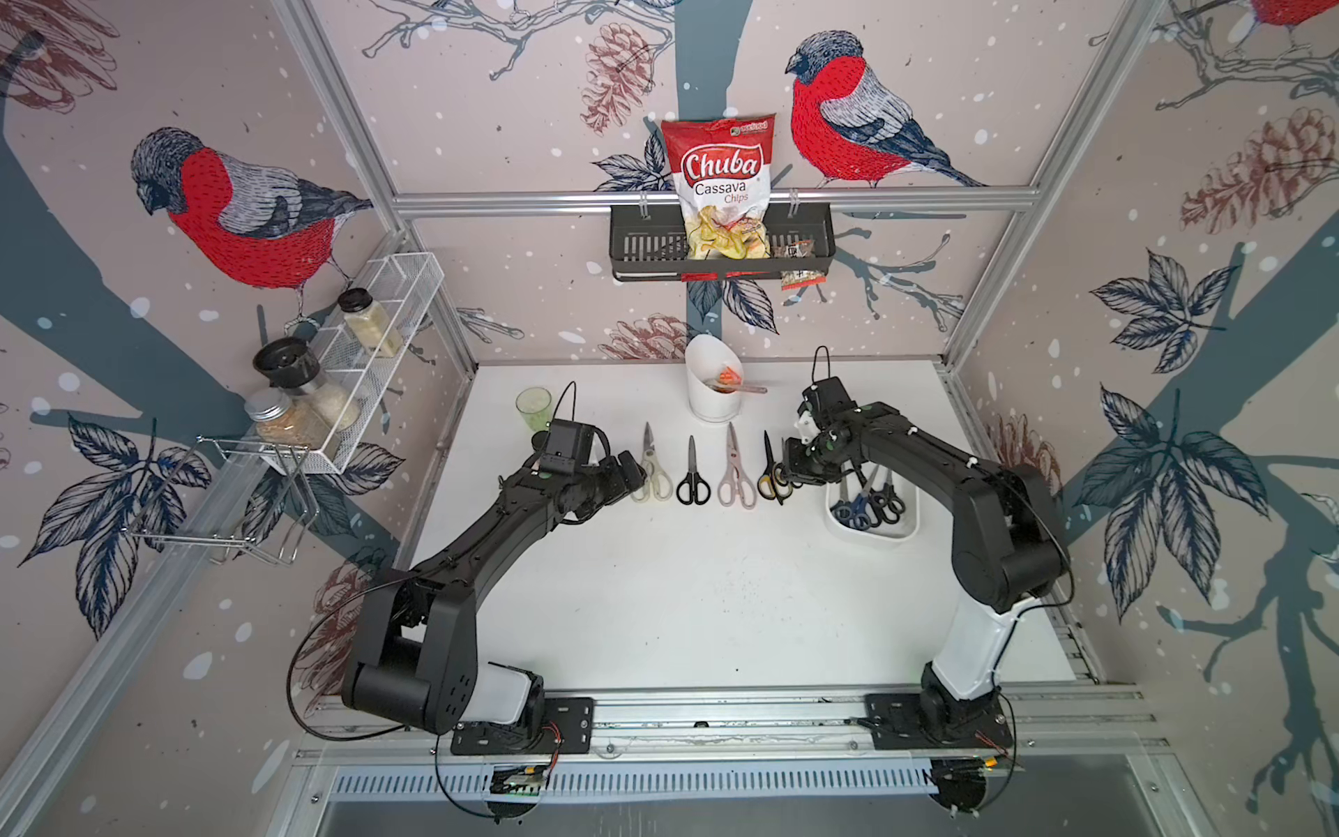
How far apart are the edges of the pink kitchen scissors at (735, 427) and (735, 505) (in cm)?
17.5
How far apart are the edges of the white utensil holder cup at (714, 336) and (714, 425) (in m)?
0.192
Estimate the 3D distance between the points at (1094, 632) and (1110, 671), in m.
0.059
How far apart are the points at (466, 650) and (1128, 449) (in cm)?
95.1
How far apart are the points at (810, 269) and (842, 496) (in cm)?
43.6
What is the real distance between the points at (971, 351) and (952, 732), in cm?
83.5
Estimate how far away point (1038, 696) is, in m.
0.782
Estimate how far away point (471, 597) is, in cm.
44.3
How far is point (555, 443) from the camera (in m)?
0.704
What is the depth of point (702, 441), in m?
1.087
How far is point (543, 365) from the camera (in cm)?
126.5
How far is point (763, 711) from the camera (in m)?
0.767
